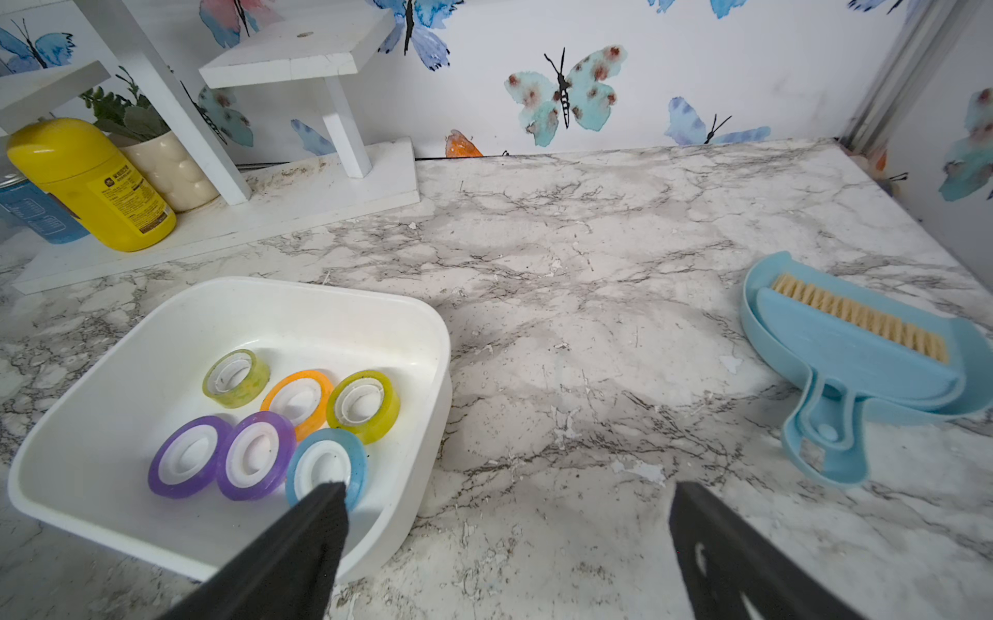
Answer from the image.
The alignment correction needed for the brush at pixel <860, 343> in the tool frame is 247 mm right and 39 mm down.
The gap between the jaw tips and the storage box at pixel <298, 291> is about 240 mm.
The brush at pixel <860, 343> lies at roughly 239 mm from the camera.
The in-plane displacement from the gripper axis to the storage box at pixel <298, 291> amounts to 157 mm left and 21 mm down.
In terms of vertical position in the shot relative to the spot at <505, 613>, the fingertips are further up.
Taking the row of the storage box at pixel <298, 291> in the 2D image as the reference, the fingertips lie below it.
